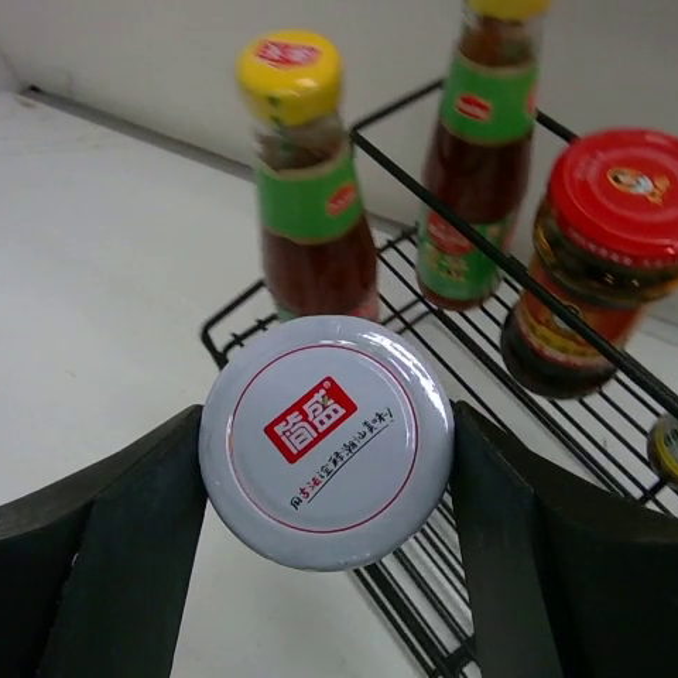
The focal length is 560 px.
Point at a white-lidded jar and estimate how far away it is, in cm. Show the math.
Position in the image: (326, 427)
Opposite edges: (199, 443), (452, 443)
Span in the image = 452 - 199 = 253 px
True span ≈ 5.9 cm
Distance = focal length * true span / span in the image = 560 * 5.9 / 253 = 13.1 cm
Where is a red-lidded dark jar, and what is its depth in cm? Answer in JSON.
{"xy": [637, 204], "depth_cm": 20.0}
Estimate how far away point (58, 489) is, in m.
0.09
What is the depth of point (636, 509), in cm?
7.8
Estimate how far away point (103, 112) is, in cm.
69.7
